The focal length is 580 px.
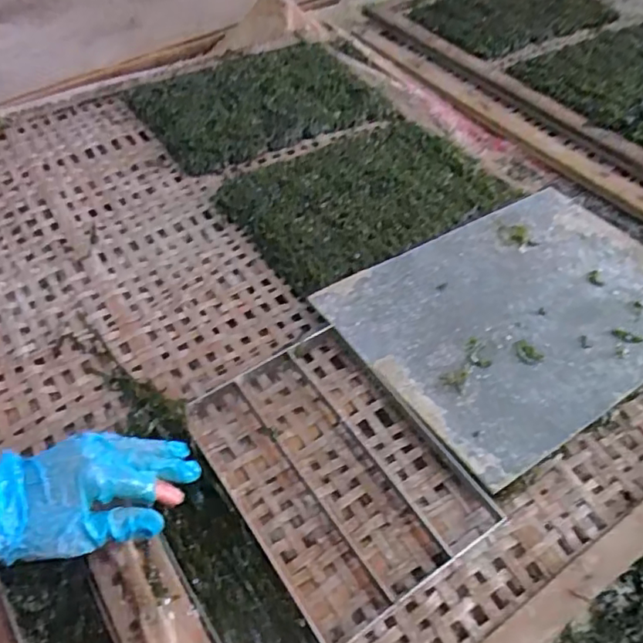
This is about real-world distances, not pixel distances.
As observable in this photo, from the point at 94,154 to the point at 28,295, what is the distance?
269 mm

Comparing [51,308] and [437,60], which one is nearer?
[51,308]

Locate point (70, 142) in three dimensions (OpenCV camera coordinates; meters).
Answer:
(-0.373, -0.267, 0.861)

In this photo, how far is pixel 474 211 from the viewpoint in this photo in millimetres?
759

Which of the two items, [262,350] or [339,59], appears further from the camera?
[339,59]

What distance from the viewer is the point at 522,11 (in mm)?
1112

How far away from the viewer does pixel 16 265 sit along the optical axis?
70.9cm

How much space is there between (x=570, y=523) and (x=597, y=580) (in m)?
0.050

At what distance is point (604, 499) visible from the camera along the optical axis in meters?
0.527

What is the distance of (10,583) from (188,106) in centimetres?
69.9

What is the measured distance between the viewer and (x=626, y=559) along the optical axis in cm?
49.5

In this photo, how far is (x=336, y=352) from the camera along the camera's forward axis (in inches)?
24.24

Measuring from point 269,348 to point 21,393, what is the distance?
0.847ft

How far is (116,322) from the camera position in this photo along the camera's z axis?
2.120 ft

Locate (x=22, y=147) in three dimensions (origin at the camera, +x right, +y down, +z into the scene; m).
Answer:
(-0.445, -0.260, 0.862)

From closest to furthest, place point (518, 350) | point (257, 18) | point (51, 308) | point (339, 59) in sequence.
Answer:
1. point (518, 350)
2. point (51, 308)
3. point (339, 59)
4. point (257, 18)

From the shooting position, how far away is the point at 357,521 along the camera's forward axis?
0.496 m

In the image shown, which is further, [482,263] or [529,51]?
[529,51]

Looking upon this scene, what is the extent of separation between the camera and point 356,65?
1019 millimetres

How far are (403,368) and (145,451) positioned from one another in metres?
0.254

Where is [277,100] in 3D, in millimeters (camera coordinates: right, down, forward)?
(-69, -348, 913)

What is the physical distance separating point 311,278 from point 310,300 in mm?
44

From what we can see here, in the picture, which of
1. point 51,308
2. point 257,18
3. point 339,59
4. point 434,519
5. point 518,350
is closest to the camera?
point 434,519
